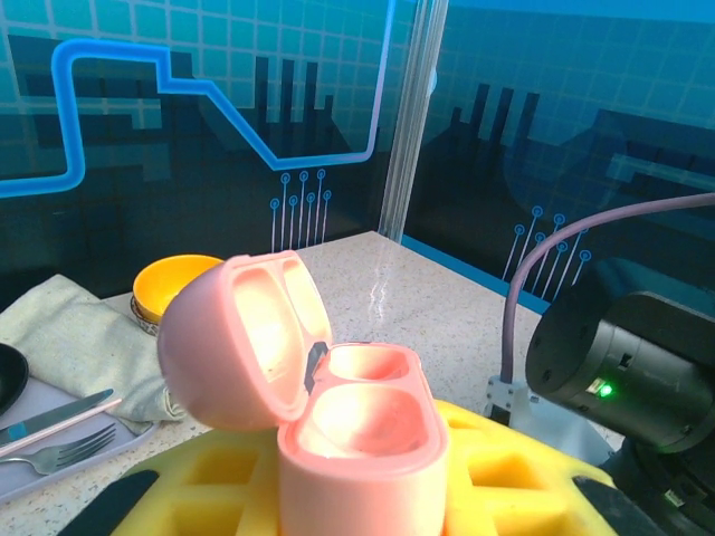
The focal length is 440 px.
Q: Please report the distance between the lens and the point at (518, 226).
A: The depth is 723 mm.
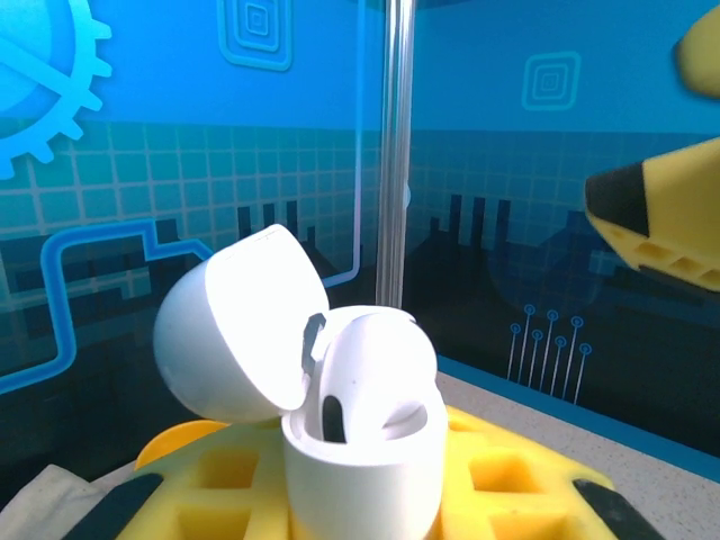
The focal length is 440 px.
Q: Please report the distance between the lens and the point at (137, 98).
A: The depth is 475 mm.
